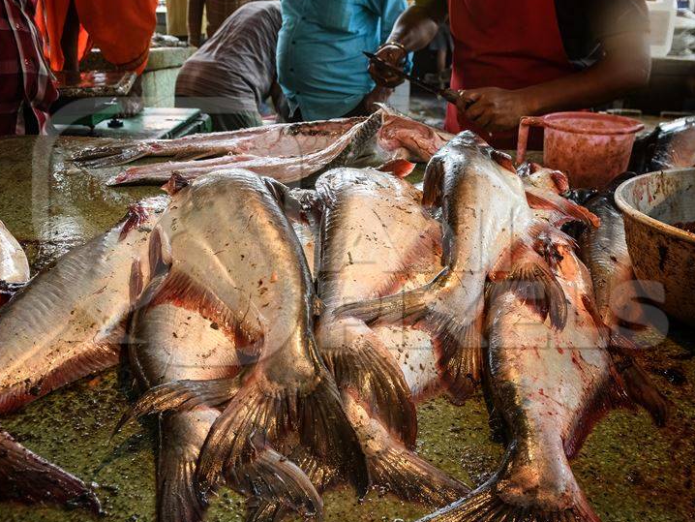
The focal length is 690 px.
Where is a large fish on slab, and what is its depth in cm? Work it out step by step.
Pixel: (295, 168)
Edge pixels: (107, 183), (443, 136)
Size in the image = sqrt((443 - 107)^2 + (183 - 136)^2) = 339 px
True size ≈ 67.7 cm
Distance = focal length * true size / size in the image = 690 * 67.7 / 339 = 137.8 cm
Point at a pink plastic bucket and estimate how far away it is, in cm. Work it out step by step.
Pixel: (584, 144)
Edge pixels: (517, 137), (630, 150)
Size in the image = sqrt((630 - 517)^2 + (150 - 137)^2) = 114 px
True size ≈ 20.3 cm
Distance = focal length * true size / size in the image = 690 * 20.3 / 114 = 122.9 cm
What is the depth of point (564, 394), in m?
0.75
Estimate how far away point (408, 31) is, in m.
1.85
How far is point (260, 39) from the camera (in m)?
2.78
